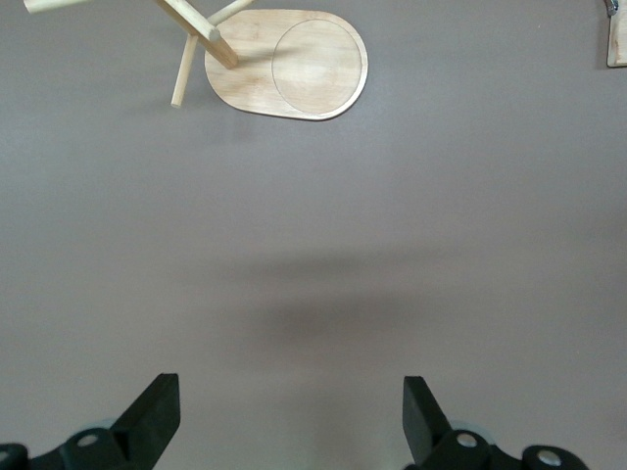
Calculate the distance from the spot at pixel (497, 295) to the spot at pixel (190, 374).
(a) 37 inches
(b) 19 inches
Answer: b
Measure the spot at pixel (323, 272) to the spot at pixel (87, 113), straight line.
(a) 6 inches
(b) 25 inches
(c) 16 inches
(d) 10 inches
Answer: c
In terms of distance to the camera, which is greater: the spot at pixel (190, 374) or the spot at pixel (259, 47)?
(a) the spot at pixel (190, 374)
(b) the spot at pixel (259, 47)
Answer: a
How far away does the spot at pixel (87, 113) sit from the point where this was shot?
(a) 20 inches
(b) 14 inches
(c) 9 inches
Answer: a
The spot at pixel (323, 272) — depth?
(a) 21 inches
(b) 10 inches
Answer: a
